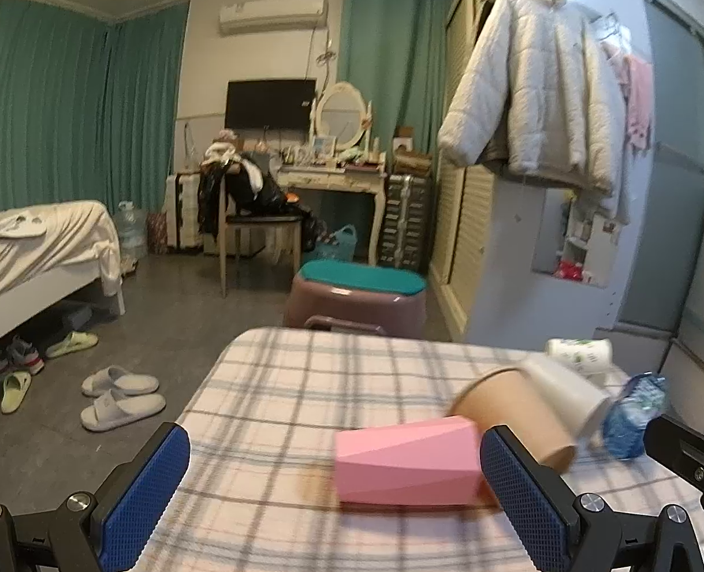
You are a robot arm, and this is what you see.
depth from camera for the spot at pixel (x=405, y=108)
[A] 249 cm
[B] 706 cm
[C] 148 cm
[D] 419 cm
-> A
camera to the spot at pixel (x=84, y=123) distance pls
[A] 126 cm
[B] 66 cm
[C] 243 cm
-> C
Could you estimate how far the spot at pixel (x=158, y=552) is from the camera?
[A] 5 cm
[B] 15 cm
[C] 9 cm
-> B
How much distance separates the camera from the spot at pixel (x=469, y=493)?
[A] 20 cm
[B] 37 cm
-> A
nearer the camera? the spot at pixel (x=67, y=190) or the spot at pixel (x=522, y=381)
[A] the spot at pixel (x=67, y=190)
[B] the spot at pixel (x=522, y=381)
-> B
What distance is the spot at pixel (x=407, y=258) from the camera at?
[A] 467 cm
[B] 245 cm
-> B
